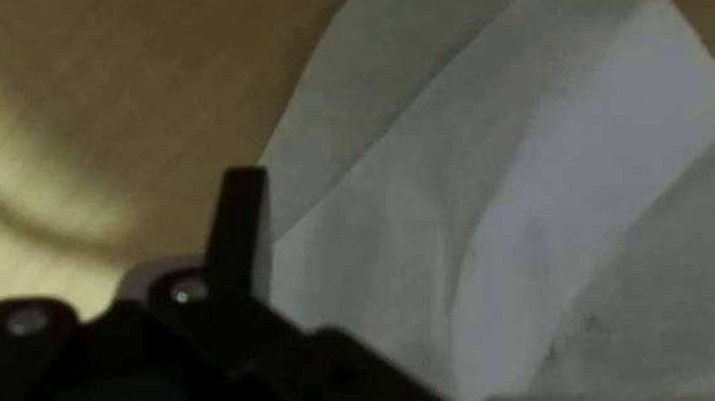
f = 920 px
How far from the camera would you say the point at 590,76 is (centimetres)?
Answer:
Around 18.8 cm
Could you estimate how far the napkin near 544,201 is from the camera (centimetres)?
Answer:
Around 19.6 cm
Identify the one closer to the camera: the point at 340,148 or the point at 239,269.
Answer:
The point at 239,269
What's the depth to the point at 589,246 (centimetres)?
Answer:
Around 19.7 cm
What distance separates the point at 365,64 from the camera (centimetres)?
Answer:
Around 19.5 cm
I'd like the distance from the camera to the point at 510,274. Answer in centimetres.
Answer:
Around 20.0 cm
